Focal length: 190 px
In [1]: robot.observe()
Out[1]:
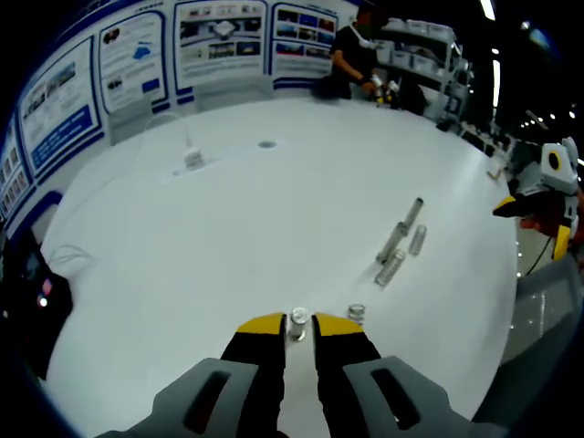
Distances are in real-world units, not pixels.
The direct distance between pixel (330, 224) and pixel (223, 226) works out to 5.4in.
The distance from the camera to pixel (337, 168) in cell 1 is 13.9in.
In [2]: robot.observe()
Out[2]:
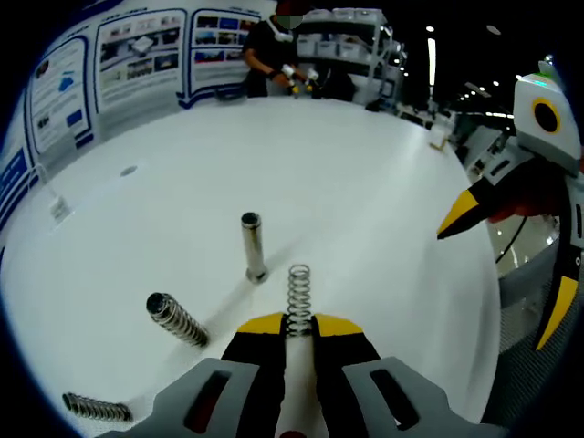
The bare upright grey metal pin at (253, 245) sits 4.5in from the camera.
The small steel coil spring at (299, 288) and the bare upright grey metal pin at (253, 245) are 2.0in apart.
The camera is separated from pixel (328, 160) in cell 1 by 14.8in.
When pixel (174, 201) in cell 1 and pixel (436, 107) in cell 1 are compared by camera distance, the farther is pixel (436, 107) in cell 1.
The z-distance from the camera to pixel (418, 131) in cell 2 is 32.9in.
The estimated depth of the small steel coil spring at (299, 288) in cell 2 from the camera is 5.4in.
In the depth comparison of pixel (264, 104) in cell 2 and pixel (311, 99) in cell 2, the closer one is pixel (264, 104) in cell 2.
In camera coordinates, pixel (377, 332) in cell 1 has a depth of 5.9in.
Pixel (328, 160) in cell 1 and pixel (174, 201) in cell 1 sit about 11.7in from each other.
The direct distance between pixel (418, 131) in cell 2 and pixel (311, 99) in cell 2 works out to 27.5in.
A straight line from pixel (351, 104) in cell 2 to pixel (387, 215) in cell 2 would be 54.4in long.
